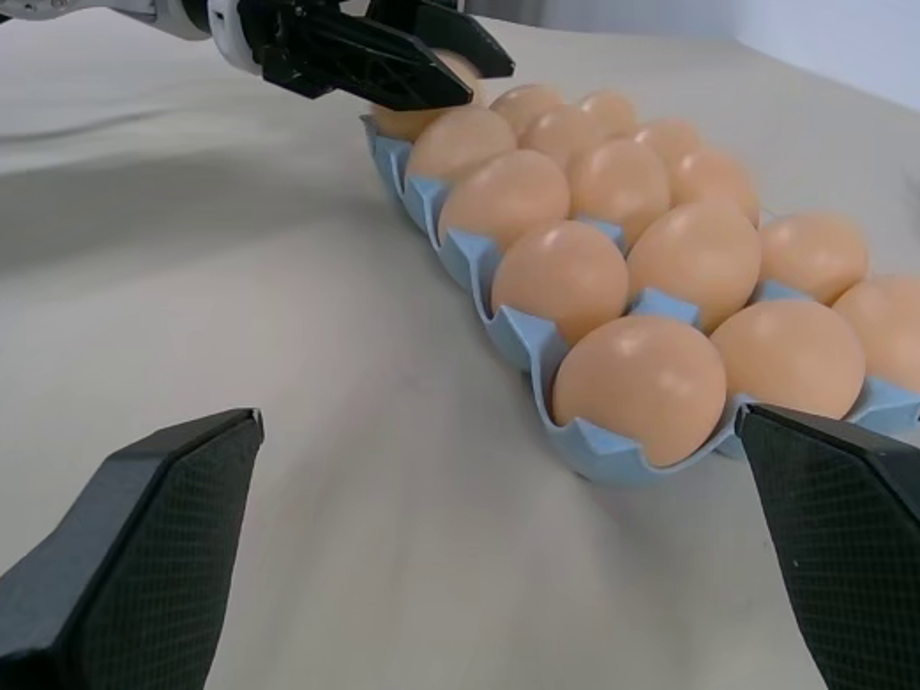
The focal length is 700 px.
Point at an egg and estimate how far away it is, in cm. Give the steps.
Position in the image: (645, 376)
Edges: (570, 351), (719, 416)
Apparent span = sqrt((719 - 570)^2 + (416 - 351)^2) = 163 px
Real span: about 4.0 cm
Distance = focal length * real span / apparent span = 700 * 4.0 / 163 = 17.2 cm
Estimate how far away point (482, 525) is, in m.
0.18
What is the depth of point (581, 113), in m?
0.30
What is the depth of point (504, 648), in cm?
15.0
